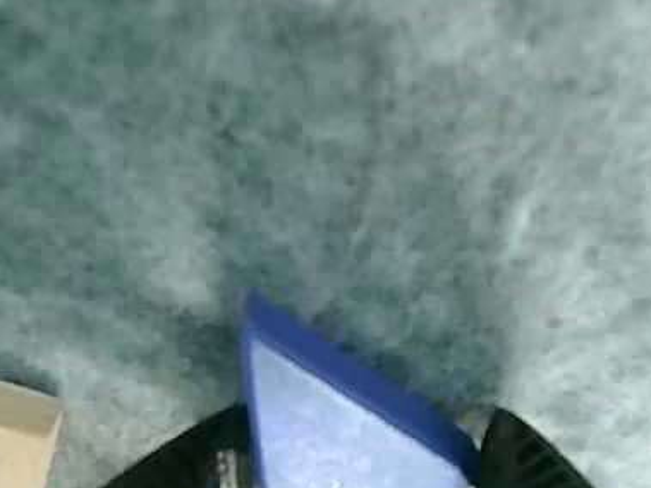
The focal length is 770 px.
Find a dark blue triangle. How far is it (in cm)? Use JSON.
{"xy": [332, 480], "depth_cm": 11.1}
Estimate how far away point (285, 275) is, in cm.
11.0
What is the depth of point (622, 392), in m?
0.120
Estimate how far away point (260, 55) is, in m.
0.094
